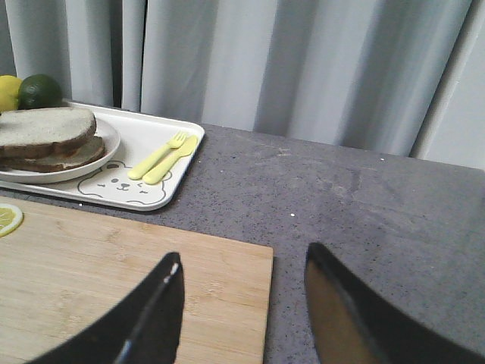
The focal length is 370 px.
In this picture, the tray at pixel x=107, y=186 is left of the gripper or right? left
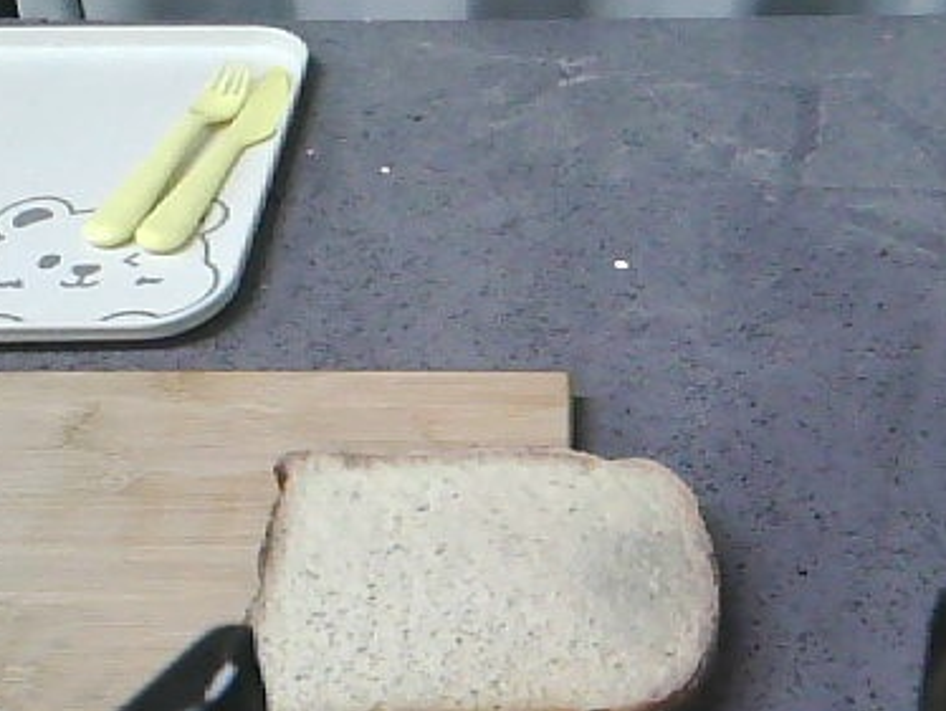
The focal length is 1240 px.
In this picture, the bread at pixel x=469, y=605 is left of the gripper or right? left
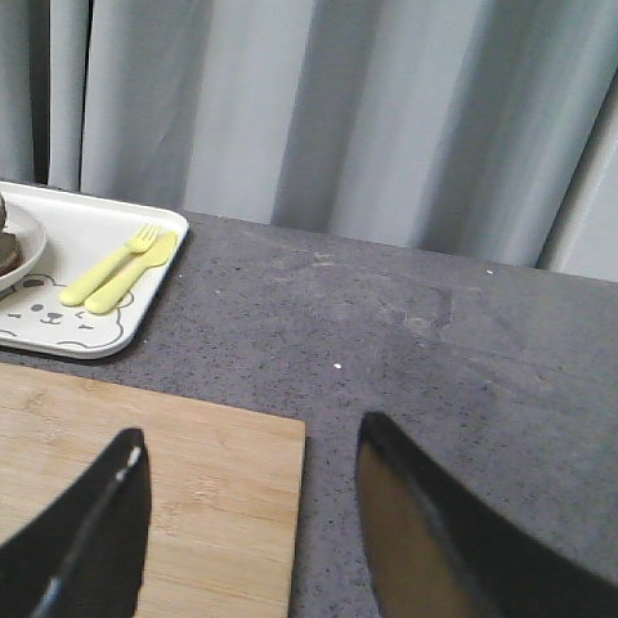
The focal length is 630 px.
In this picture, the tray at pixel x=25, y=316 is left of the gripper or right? left
